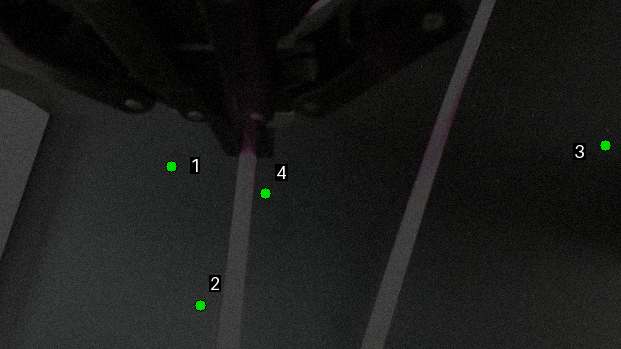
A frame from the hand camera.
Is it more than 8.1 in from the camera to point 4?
yes
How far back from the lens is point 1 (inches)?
11.2 in
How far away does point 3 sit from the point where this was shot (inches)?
10.0 in
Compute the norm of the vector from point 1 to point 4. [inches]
3.0 in
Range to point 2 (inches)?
9.9 in
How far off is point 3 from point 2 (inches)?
11.6 in
